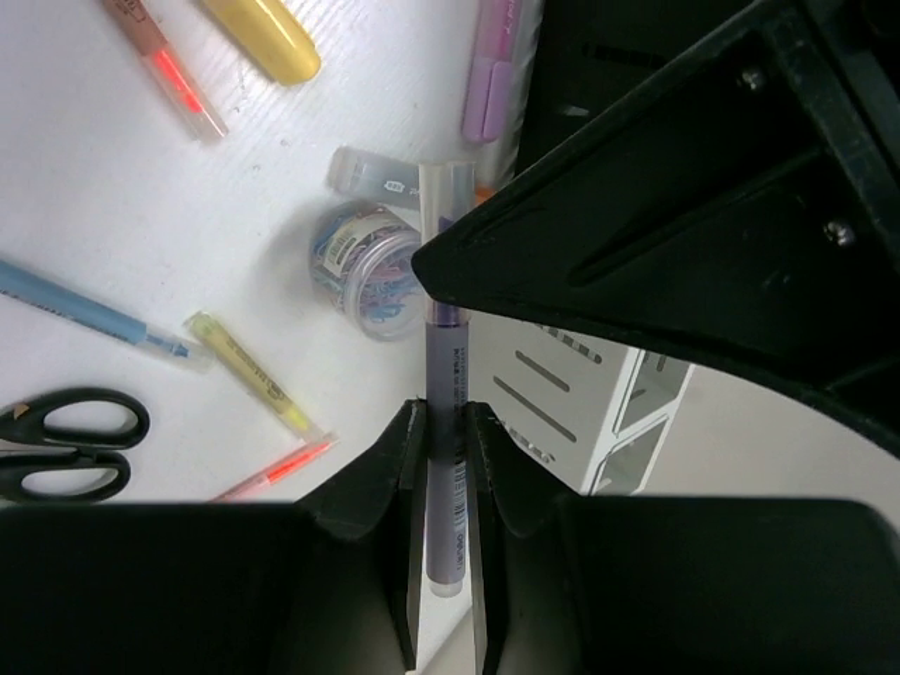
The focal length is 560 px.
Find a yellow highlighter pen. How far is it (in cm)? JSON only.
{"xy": [201, 324], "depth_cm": 26.7}
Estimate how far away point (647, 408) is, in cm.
37.7
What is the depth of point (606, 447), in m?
0.351
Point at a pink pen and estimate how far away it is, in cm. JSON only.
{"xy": [498, 24], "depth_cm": 28.9}
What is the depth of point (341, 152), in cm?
27.7
